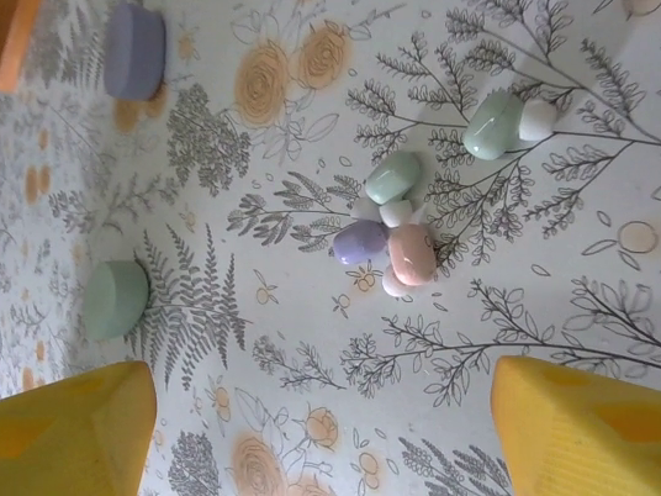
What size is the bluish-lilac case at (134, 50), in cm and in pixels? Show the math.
Real size ≈ 5.8 cm
Endpoints: (132, 100), (137, 4)
Apparent size = √((137 - 132)² + (100 - 4)²) = 96 px
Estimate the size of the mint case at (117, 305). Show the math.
Real size ≈ 5.0 cm
Endpoints: (117, 260), (117, 336)
Apparent size = 336 - 260 = 76 px
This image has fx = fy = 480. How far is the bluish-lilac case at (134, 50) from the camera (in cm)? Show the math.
Depth = focal length × real size / apparent size = 480 × 5.8 / 96 = 29.0 cm
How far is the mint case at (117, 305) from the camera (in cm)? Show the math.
Depth = focal length × real size / apparent size = 480 × 5.0 / 76 = 31.6 cm
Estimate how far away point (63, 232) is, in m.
0.422
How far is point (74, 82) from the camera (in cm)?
40.9
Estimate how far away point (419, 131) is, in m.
0.177
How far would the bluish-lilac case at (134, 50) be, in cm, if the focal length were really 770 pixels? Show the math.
Depth = focal length × real size / apparent size = 770 × 5.8 / 96 = 46.5 cm
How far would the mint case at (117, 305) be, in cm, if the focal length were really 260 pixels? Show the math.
Depth = focal length × real size / apparent size = 260 × 5.0 / 76 = 17.1 cm
